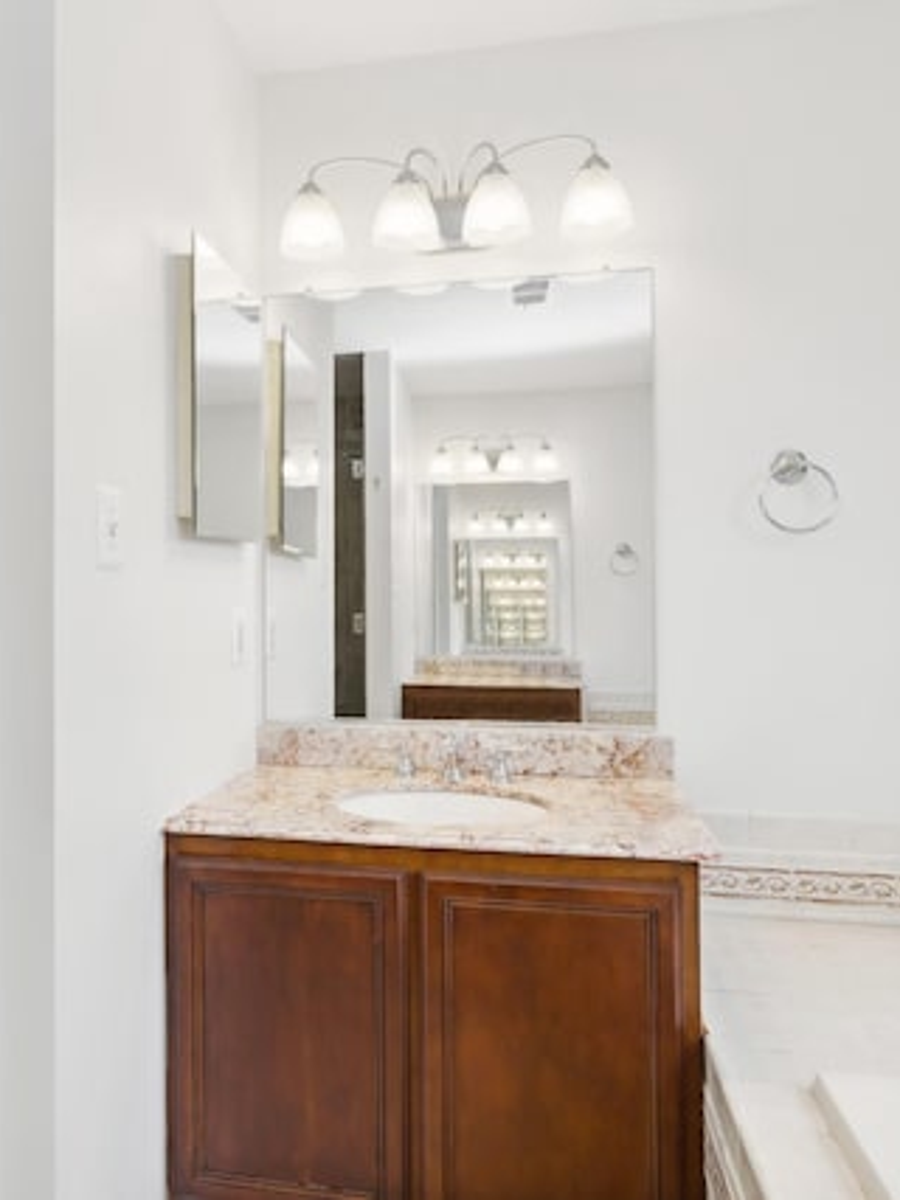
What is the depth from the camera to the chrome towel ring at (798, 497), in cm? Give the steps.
Edge pixels: (796, 449), (796, 536)
Actual size across the view ≈ 18.3 cm
Size in the image = 536 - 449 = 87 px
Focal length ≈ 960 px
Distance from the camera = focal length · actual size / size in the image = 960 · 18.3 / 87 = 201.9 cm
